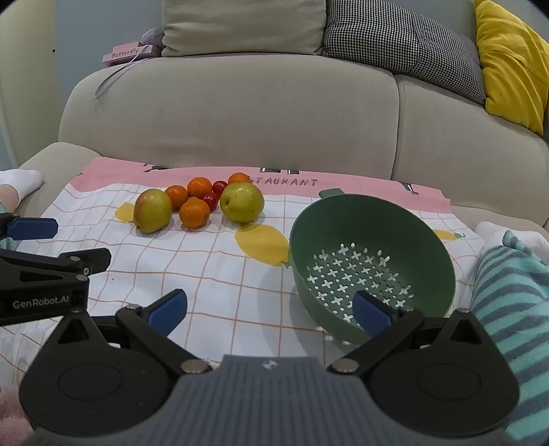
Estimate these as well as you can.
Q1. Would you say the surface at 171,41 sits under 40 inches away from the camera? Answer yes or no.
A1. Yes.

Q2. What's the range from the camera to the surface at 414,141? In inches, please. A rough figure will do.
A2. 20 inches.

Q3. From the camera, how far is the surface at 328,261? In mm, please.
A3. 340 millimeters.

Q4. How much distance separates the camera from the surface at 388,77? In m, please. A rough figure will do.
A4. 0.49 meters.

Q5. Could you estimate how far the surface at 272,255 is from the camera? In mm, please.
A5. 344 millimeters.

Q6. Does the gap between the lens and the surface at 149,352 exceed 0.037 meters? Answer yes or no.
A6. Yes.

